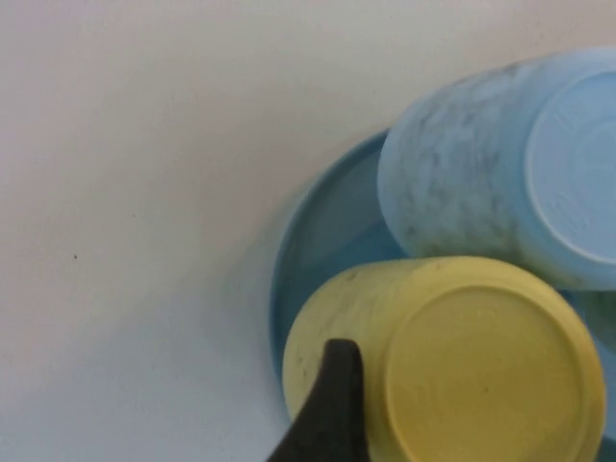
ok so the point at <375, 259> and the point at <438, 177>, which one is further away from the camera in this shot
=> point at <375, 259>
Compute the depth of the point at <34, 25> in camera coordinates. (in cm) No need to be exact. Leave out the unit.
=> 28
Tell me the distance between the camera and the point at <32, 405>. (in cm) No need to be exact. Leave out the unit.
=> 26
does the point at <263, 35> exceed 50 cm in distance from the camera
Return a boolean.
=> False
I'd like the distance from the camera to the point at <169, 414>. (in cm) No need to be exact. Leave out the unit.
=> 26
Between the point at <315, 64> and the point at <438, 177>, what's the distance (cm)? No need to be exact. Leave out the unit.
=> 13
